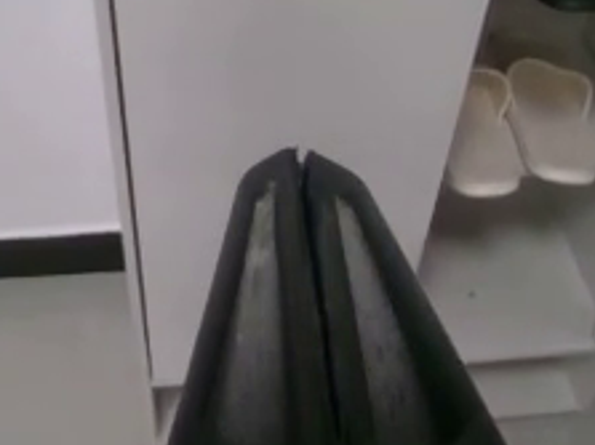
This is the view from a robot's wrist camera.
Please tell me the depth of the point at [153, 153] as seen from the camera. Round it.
The depth is 0.61 m.
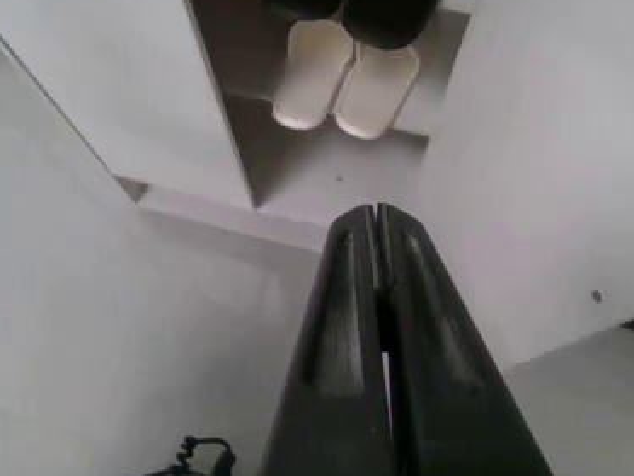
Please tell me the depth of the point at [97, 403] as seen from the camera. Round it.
The depth is 0.99 m.
